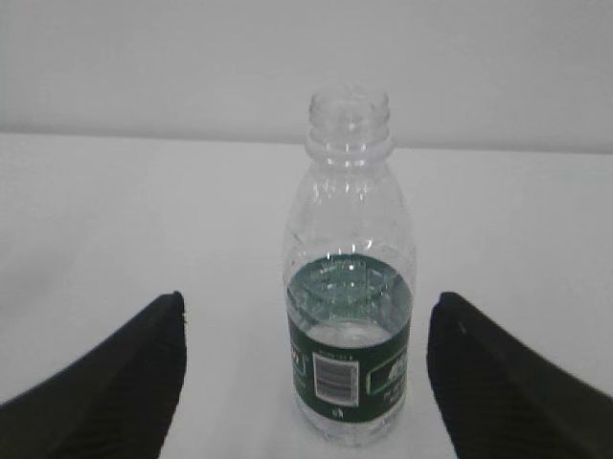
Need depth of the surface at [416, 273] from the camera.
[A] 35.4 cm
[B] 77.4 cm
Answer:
[A]
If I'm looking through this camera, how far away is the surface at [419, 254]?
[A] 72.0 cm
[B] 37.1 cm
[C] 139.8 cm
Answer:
[B]
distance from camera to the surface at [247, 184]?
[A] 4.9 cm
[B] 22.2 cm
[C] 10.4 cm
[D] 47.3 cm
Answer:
[D]
